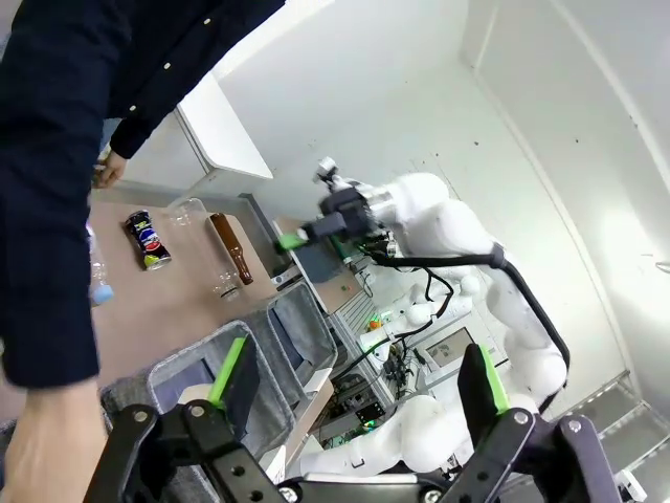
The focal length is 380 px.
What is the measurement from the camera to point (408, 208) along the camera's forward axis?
0.699 meters

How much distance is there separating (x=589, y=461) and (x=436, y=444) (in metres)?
0.710

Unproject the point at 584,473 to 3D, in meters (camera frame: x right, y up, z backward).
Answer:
(0.060, -0.049, -0.063)

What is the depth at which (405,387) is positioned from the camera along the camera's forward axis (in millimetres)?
1261

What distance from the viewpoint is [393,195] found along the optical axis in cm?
69.6

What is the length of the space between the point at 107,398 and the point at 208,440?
38.9cm

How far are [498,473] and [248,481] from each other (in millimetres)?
55

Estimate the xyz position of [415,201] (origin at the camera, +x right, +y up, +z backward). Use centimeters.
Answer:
(16.7, 10.9, -70.0)

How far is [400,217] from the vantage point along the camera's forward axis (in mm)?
702

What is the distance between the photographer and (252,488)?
6.9 cm

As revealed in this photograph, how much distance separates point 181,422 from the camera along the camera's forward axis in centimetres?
8.9

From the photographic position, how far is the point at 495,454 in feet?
0.244

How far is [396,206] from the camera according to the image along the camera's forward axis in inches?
27.26

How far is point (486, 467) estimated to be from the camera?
7.1cm

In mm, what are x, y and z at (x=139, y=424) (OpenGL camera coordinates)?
(-47, -42, -82)
